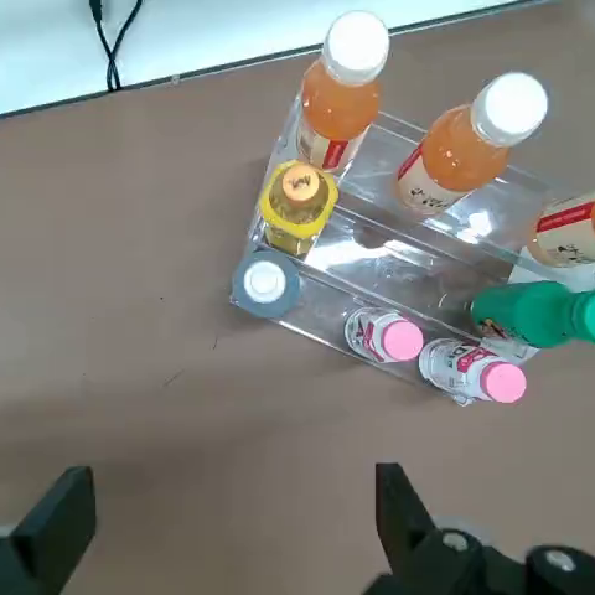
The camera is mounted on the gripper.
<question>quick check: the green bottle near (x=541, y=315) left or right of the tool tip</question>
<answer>Hmm, right.</answer>
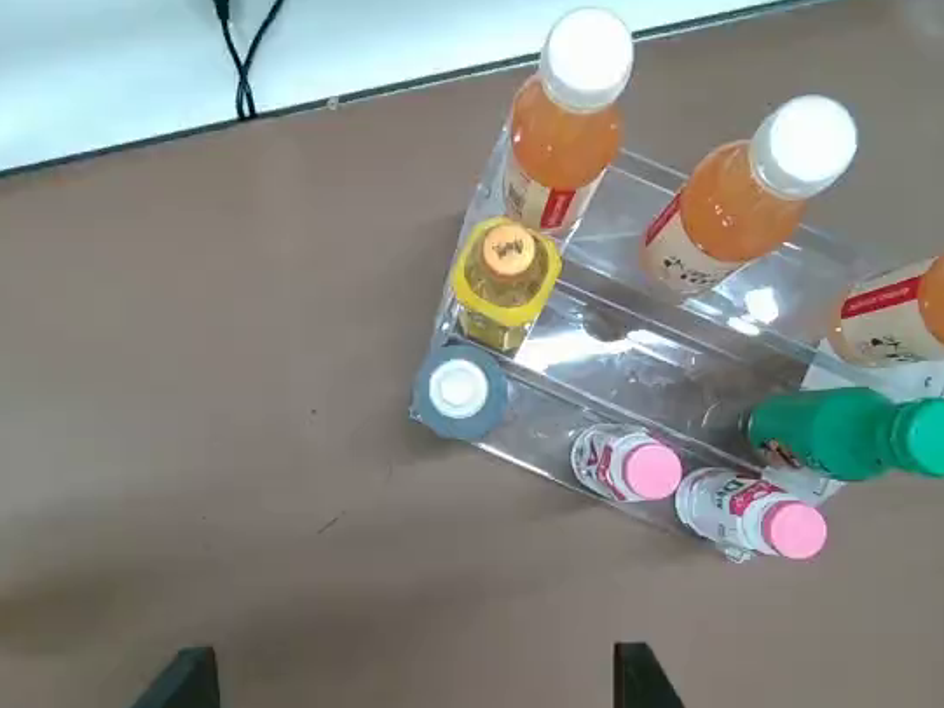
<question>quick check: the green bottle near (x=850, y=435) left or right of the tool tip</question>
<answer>Hmm, right.</answer>
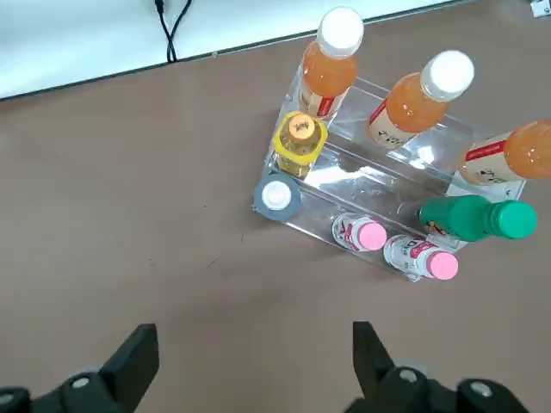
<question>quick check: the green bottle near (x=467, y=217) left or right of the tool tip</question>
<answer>Hmm, right.</answer>
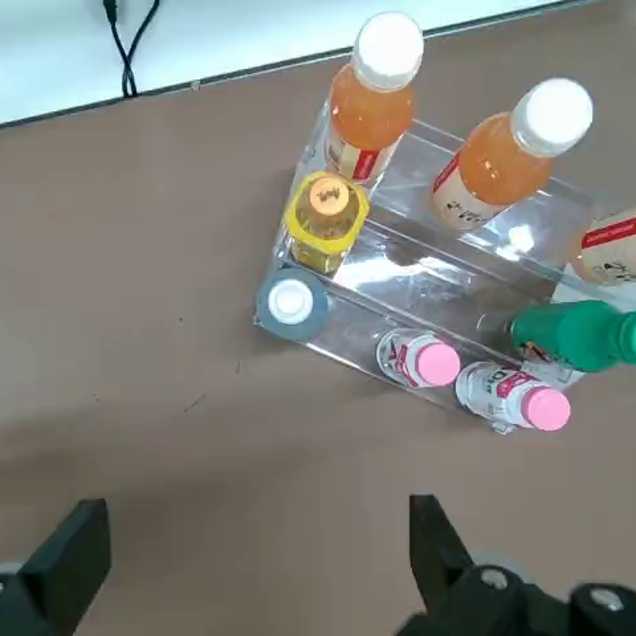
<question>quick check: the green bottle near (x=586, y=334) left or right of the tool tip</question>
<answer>Hmm, right.</answer>
